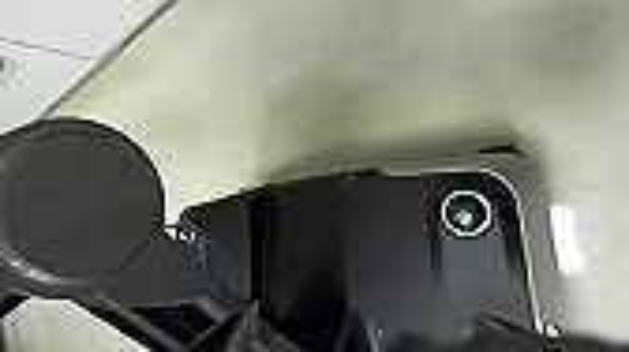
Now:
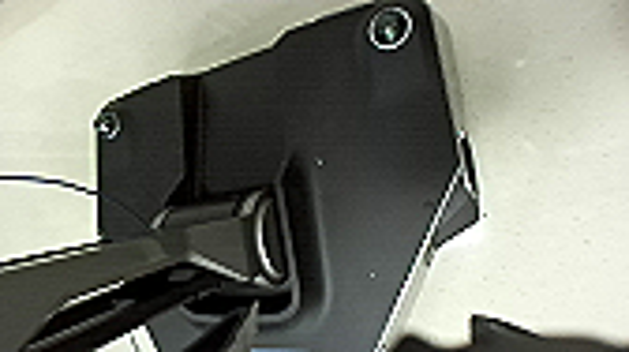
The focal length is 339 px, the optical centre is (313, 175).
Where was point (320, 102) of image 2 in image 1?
[383, 270]
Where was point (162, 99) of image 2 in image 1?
[231, 214]
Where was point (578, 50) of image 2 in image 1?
out of view
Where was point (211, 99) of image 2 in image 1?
[279, 216]
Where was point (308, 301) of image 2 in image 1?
out of view
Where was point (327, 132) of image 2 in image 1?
[389, 305]
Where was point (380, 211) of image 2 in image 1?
out of view
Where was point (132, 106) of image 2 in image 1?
[209, 214]
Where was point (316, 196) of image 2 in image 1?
out of view
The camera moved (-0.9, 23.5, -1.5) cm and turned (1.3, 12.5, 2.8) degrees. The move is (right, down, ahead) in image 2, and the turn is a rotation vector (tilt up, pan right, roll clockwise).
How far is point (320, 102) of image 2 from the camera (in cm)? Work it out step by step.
Same point in image 1: (383, 270)
Lens distortion: small
With the camera's turn undone = (383, 270) rotated by (-1.3, -12.5, -2.8) degrees = (313, 274)
Parallax in y = 274 - 102 = 172 px
Pixels from centre = 274 - 175 = 99 px
Depth = (focal length * move down - pixels from centre * move ahead) / parallax = (339 * 23.5 - 99 * (-1.5)) / 172 = (7966.5 - (-148.5)) / 172 = 8115 / 172 = 47.2 cm
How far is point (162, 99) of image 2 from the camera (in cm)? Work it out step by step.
Same point in image 1: (231, 214)
Lens distortion: small
With the camera's turn undone = (231, 214) rotated by (-1.3, -12.5, -2.8) degrees = (149, 232)
Parallax in y = 232 - 99 = 133 px
Pixels from centre = 232 - 175 = 57 px
Depth = (focal length * move down - pixels from centre * move ahead) / parallax = (339 * 23.5 - 57 * (-1.5)) / 133 = (7966.5 - (-85.5)) / 133 = 8052 / 133 = 60.5 cm
